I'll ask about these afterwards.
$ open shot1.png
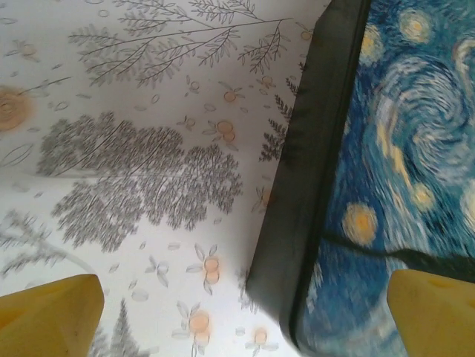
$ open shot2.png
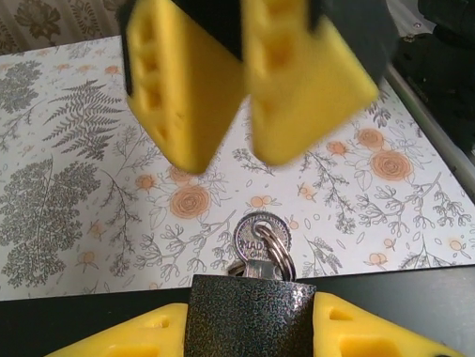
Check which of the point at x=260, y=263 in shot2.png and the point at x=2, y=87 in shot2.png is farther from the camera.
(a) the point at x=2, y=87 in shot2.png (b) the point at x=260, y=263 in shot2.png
a
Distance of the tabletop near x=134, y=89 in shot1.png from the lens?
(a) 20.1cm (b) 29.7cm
a
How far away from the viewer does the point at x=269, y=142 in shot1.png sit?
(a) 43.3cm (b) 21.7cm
b
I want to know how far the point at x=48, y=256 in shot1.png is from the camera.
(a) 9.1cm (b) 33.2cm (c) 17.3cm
c
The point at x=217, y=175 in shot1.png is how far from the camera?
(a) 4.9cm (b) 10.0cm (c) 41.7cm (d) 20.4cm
d
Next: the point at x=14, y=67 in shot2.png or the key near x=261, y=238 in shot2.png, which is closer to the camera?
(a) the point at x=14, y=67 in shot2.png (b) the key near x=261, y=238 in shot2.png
b
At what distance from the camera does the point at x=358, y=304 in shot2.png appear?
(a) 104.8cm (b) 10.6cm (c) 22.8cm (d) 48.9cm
b
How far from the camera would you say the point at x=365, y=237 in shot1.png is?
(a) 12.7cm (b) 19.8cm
a
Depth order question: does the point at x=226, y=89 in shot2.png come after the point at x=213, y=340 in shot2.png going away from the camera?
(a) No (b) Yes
b
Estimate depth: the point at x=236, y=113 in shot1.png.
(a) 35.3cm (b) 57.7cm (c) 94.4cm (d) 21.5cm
d
